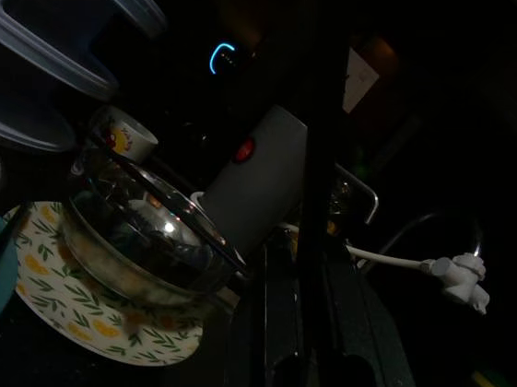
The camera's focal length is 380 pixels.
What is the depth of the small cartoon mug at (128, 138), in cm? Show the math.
Actual size ≈ 9.2 cm
Opposite edges: (96, 112), (148, 154)
Apparent size = √((148 − 96)² + (154 − 112)²) = 67 px
Distance from the camera = focal length × actual size ÷ apparent size = 380 × 9.2 ÷ 67 = 52.2 cm
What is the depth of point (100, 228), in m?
0.29
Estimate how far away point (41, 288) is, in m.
0.25
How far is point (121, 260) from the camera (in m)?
0.28
